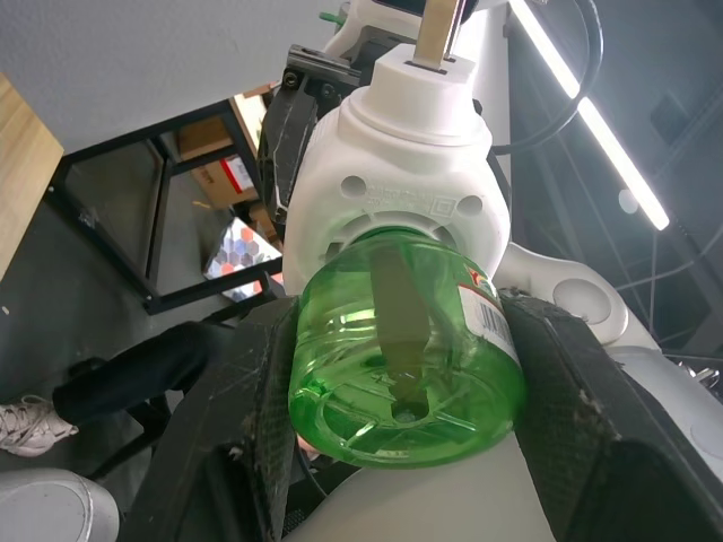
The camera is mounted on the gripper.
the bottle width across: 3.7 centimeters
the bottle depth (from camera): 7.1 centimeters
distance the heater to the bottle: 4.3 centimeters
